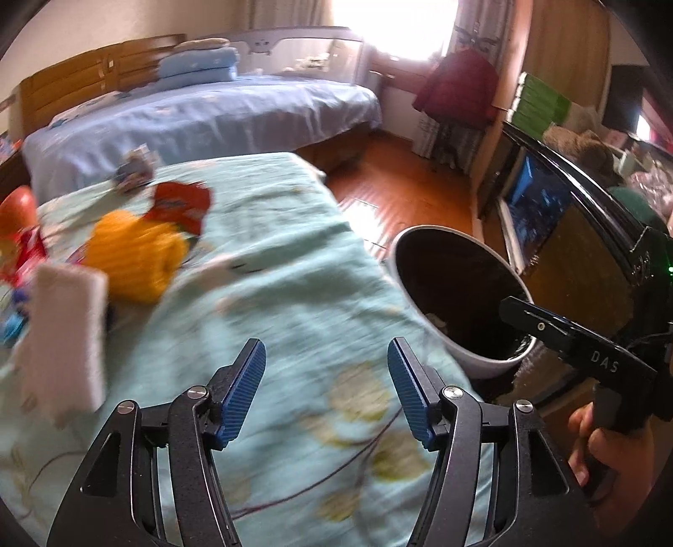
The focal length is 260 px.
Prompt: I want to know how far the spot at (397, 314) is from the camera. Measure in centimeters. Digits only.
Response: 17.7

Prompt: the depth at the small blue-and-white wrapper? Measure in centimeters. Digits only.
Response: 24.6

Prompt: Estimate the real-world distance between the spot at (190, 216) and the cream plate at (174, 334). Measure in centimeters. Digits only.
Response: not visible

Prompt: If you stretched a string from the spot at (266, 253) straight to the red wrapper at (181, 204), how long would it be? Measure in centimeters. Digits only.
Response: 8.2

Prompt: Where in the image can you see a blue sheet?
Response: (202, 113)

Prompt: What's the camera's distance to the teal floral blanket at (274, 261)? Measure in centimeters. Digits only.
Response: 20.1

